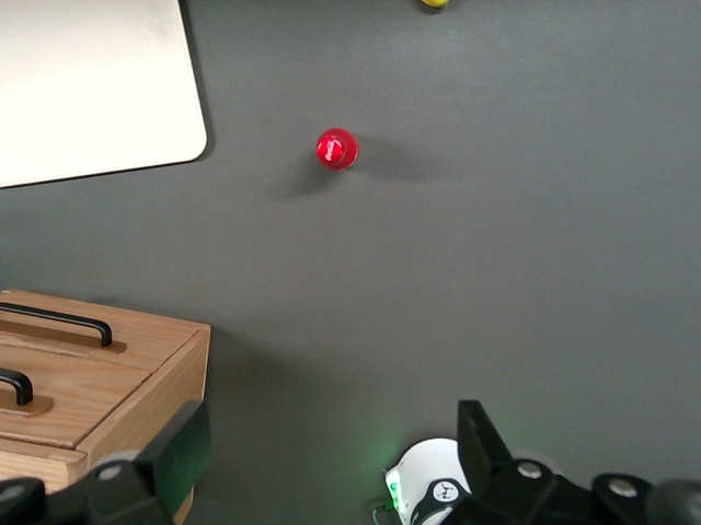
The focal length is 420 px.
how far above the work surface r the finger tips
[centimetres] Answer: 51.7cm
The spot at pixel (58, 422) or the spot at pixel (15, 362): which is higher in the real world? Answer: The spot at pixel (58, 422)
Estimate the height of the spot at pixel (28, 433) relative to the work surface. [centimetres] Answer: 30.8cm
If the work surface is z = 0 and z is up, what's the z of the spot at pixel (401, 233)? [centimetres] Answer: 0.0cm
